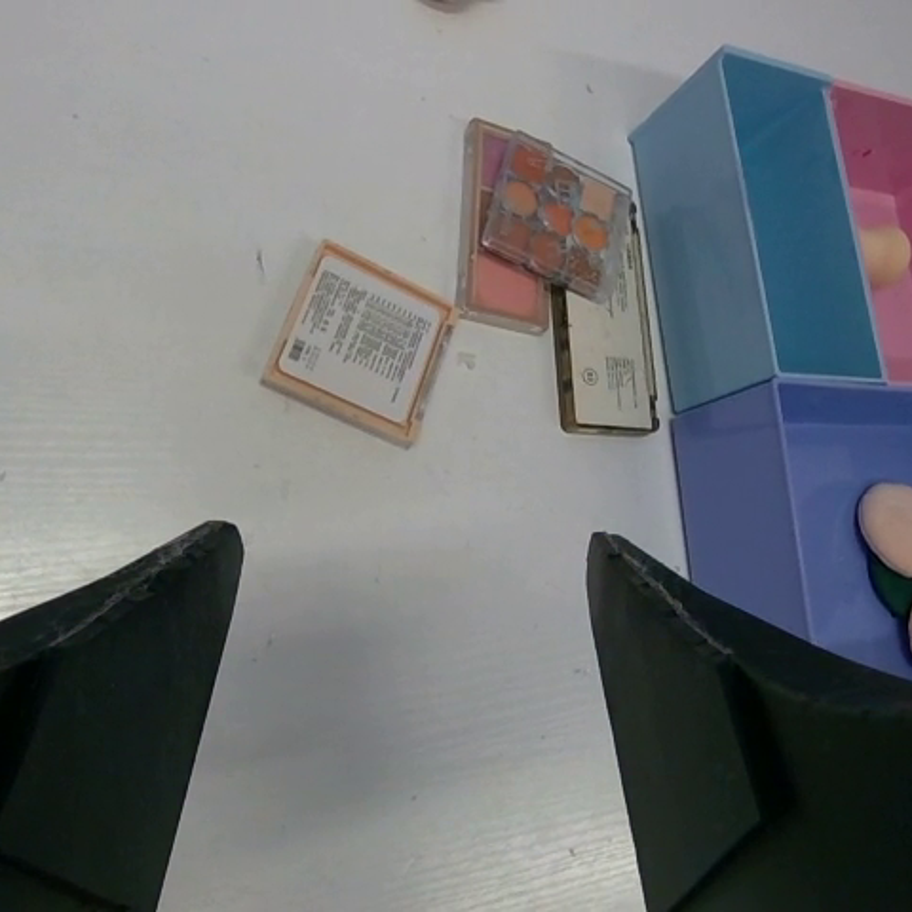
Split the photo with one vertical cut so the square palette at 361,342 and the dark green disc land in different parts: is the dark green disc in the left or right part? -> right
Before grasping, the arm should get the dark green disc into the image centre. Should the camera yaw right or left? -> right
Could the gripper sweep through the whole right half of the photo and hit the long palette at 605,360? -> yes
Suppose a pointer is wrongly resting on the square palette at 361,342 instead of the long palette at 605,360. To fix it, should it slide right or left in the picture? -> right
Suppose the gripper picks items starting from the bottom of the frame and working up. Which of the dark green disc or the square palette at 361,342 does it pick second? -> the square palette
